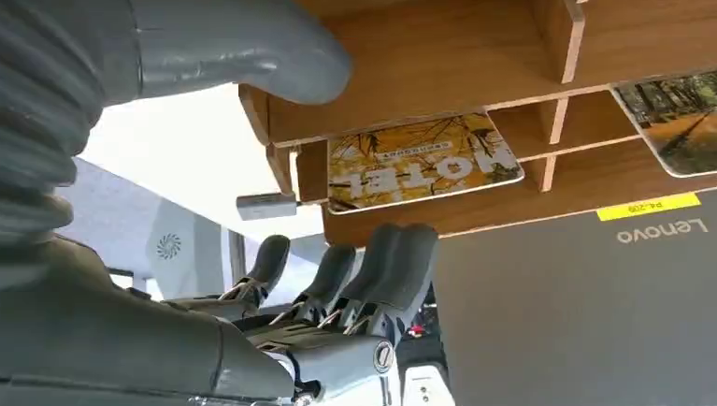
Question: Where along the depth axis is the surface at <623, 20>, counting from the camera? [millimetres]
Answer: Close to 139mm.

Question: How far is the surface at <684, 116> from the surface at <431, 88>? [millimetres]
Answer: It's about 76mm.

Question: Ranking the surface at <583, 332> and the surface at <653, 115> by distance from the camera, which comes out farther?
Answer: That would be the surface at <583, 332>.

Question: How much farther off is the surface at <599, 260> than the surface at <684, 116>? [millimetres]
Answer: Around 186mm, I think.

Question: What's the distance to the surface at <619, 69> from the camera position? [millimetres]
Answer: Maybe 132mm.

Question: Estimate depth: the surface at <431, 88>. [millimetres]
Answer: 138mm or so.

Question: What's the as-the-crow-flies distance from the surface at <619, 69> to the surface at <653, 115>? [millimetres]
Answer: Close to 19mm.

